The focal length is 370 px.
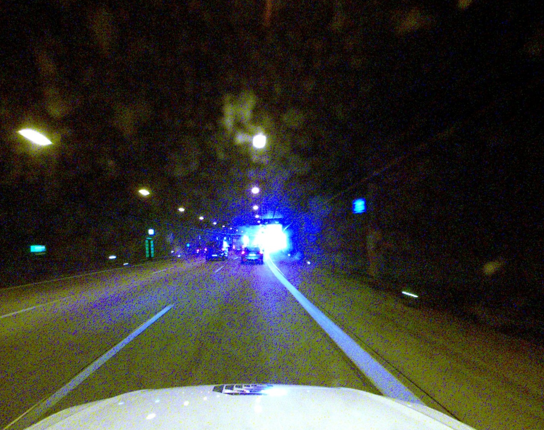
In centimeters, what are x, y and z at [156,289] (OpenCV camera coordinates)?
(-412, 261, 1262)

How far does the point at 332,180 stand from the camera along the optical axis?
22927 mm

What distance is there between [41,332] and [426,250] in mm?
10072

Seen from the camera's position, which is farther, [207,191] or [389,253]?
[207,191]

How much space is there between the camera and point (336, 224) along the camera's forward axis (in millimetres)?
22531

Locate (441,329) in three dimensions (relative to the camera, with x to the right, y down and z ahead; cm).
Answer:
(292, 197, 661)

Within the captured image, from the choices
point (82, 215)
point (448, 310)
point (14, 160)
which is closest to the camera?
point (448, 310)

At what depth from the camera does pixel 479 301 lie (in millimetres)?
8608

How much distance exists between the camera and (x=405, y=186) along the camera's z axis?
12.6 m

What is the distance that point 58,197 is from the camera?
65.3 feet

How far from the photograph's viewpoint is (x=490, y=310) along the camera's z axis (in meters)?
7.61

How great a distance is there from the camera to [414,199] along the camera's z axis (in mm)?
11985

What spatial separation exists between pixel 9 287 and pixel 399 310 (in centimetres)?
1442

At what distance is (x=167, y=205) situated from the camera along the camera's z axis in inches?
1200

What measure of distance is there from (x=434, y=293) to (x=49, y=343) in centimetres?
909

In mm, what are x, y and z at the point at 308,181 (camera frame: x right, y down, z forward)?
(2122, -1945, 22877)

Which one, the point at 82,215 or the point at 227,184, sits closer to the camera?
the point at 227,184

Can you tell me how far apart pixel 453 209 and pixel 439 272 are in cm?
188

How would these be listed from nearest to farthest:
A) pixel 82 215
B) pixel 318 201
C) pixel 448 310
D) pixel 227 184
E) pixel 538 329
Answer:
pixel 538 329
pixel 448 310
pixel 227 184
pixel 82 215
pixel 318 201

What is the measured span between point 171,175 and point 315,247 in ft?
52.3

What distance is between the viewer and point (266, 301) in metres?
9.89

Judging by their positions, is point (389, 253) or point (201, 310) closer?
point (201, 310)

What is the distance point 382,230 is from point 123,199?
57.9 feet
